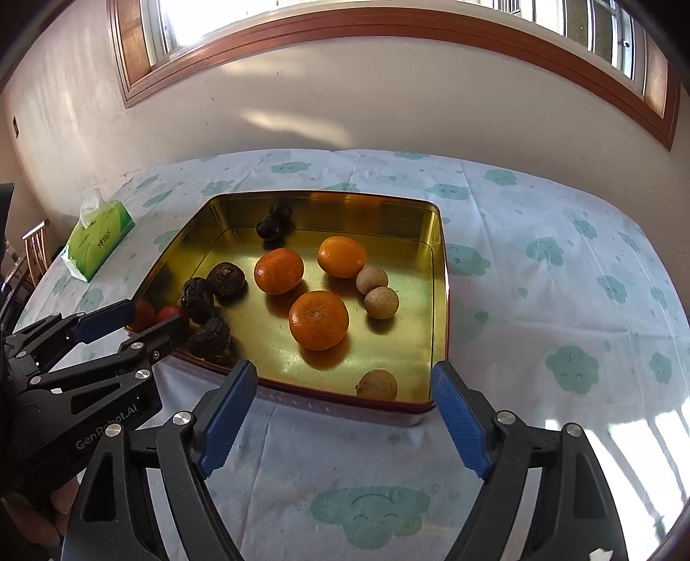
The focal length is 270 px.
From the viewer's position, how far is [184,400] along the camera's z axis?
16.7cm

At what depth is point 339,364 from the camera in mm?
183

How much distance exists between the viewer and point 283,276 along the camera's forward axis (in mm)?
207

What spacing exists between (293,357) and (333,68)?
0.53m

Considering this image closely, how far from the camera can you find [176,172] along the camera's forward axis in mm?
455

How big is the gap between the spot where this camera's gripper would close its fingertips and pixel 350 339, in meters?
0.07

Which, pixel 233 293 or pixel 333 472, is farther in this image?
pixel 233 293

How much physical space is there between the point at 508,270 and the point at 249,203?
278 millimetres

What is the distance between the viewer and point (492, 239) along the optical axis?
25.4 centimetres

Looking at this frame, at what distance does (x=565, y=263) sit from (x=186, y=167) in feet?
2.25

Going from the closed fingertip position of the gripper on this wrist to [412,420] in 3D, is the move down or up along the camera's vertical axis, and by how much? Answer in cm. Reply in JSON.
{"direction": "down", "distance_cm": 4.5}

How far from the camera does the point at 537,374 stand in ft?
0.52

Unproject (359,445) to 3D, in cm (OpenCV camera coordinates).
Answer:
(1.0, 9.5, 14.7)

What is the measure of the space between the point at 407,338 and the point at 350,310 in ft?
0.17

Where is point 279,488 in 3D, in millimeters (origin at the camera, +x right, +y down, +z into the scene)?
(-40, 122, 130)

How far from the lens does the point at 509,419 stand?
0.07 metres

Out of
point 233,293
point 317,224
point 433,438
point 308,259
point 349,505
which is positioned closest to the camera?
point 349,505

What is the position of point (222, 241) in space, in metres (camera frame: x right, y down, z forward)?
(-0.140, -0.060, 0.281)

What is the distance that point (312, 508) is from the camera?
0.398ft

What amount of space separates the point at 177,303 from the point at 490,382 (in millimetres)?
280

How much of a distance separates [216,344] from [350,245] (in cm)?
13.0

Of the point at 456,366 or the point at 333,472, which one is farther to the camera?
the point at 456,366

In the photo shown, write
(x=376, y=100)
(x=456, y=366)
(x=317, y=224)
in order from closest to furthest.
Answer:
1. (x=456, y=366)
2. (x=317, y=224)
3. (x=376, y=100)

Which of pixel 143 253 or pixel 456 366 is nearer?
pixel 456 366

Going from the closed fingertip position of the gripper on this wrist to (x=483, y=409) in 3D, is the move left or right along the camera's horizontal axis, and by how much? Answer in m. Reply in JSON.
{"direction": "right", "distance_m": 0.046}

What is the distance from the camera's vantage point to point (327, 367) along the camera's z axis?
182 mm

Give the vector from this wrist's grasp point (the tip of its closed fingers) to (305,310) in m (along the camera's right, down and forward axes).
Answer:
(-0.026, -0.025, 0.046)
